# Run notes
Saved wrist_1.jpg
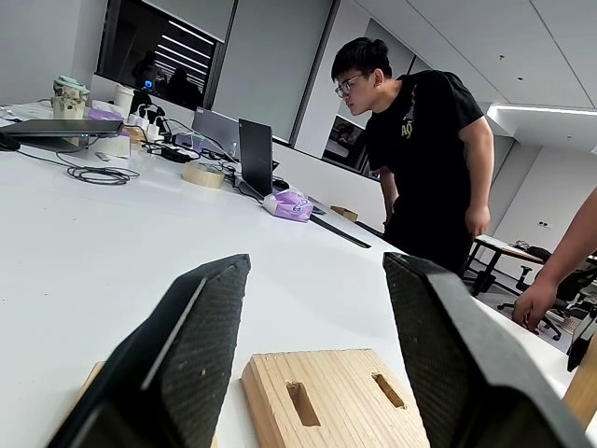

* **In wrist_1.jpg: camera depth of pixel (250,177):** 109.0 cm
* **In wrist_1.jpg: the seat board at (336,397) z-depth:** 21.6 cm
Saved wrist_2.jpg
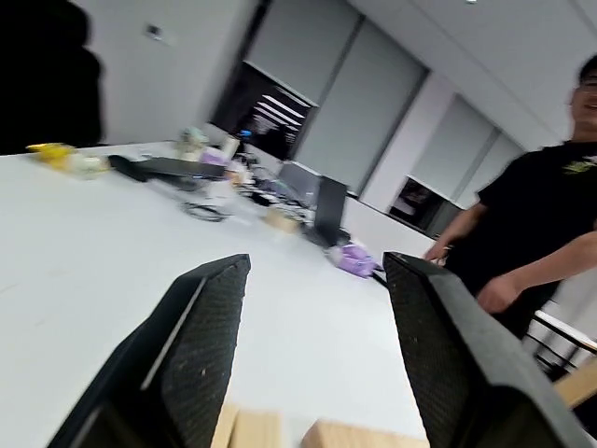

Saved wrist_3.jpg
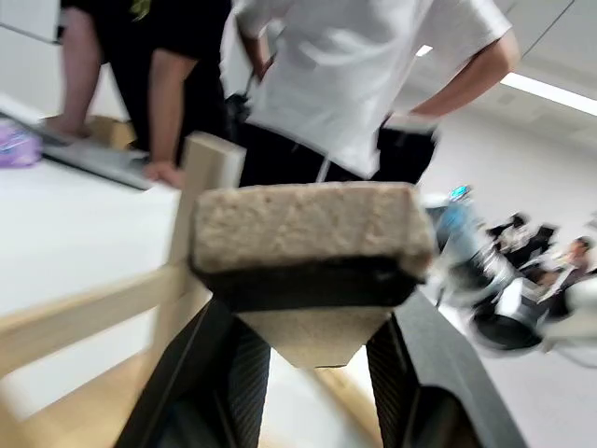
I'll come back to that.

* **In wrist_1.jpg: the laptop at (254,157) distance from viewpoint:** 103.2 cm
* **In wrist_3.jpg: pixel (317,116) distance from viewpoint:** 74.4 cm
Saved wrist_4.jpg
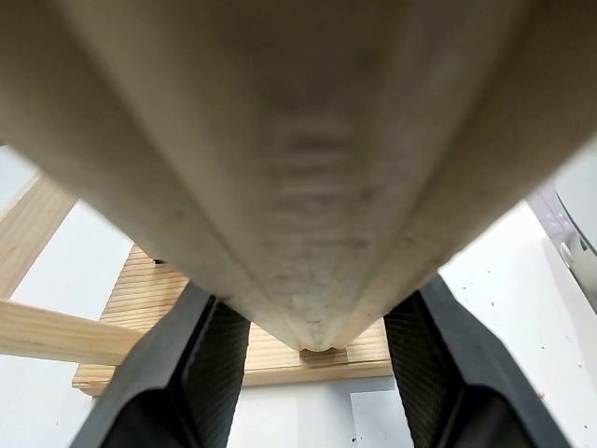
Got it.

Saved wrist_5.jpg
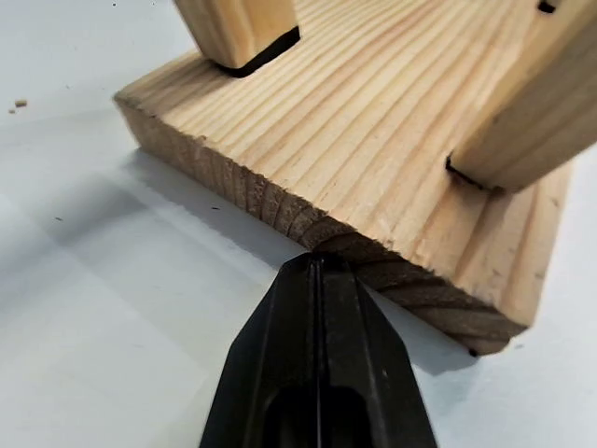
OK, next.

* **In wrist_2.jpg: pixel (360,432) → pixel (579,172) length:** 108.7 cm
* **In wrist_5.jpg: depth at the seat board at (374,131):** 10.0 cm
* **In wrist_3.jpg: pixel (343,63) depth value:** 68.8 cm
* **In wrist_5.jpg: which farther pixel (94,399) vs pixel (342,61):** Pixel (342,61)
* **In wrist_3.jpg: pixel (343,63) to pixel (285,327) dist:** 77.5 cm
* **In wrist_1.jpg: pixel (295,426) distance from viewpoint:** 18.1 cm
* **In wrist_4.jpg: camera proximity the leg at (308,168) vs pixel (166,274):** The leg at (308,168)
